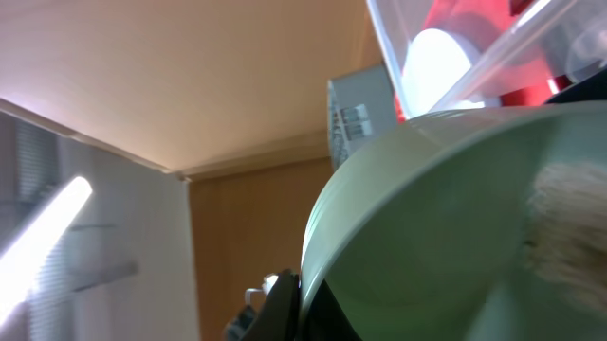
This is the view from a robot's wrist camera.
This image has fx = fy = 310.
Comparing how far the point at 358,27 and the point at 156,314 are from the camera, the nearer is the point at 358,27.
Between the point at 330,95 and the point at 117,152, the more distant from the lens is the point at 117,152.
The point at 134,317 appears at a camera distance of 88.9 in.
The point at 143,289 has a depth from the camera of 91.5 in.
The camera is separated from the point at 216,141 by 41.3 in.
The point at 330,95 lies at a distance from the point at 358,27 of about 6.2 in.
